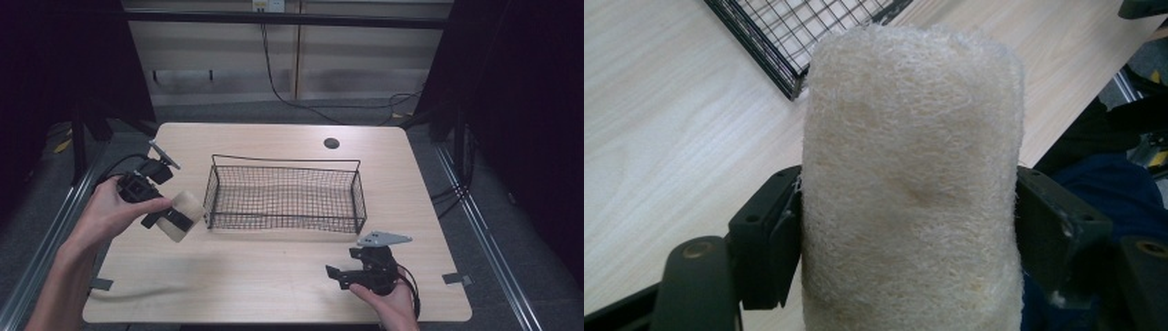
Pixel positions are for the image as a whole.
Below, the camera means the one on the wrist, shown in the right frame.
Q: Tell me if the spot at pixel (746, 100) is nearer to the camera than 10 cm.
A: No
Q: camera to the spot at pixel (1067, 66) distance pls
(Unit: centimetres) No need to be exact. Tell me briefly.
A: From the viewpoint of this photo, the spot at pixel (1067, 66) is 33 cm away.
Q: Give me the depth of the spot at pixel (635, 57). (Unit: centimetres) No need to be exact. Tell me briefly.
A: Relative to the camera, the spot at pixel (635, 57) sits at a depth of 21 cm.
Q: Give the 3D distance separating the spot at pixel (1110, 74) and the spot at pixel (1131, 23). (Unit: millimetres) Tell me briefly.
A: The spot at pixel (1110, 74) and the spot at pixel (1131, 23) are 70 mm apart.
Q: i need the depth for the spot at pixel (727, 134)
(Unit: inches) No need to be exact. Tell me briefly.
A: From the viewpoint of this photo, the spot at pixel (727, 134) is 9 in away.
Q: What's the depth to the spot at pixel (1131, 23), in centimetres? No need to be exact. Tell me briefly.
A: The spot at pixel (1131, 23) sits 36 cm from the camera.
